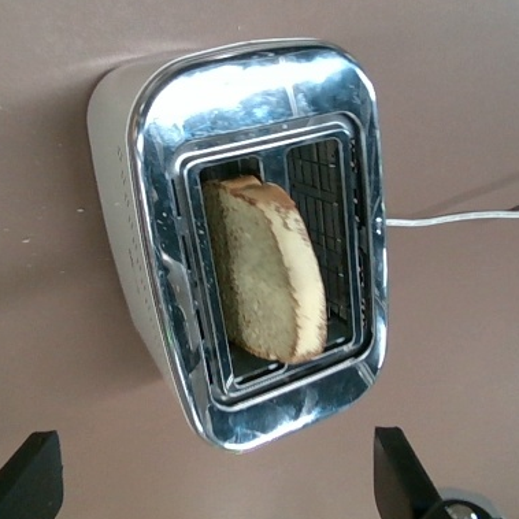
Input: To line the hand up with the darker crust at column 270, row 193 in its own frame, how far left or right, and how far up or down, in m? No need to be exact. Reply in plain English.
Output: To line the gripper up with the darker crust at column 270, row 193 in its own frame, it should move 0.02 m to the right and 0.07 m up.
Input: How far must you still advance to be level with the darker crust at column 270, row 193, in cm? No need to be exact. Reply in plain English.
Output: Along the gripper's pointing direction, the darker crust at column 270, row 193 lies ahead of the fingertips by 12 cm.
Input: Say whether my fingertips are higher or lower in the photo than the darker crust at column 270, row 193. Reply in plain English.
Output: The fingertips are lower in the photo.
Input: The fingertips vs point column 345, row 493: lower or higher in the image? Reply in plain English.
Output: In the image, the fingertips appear higher than point column 345, row 493.
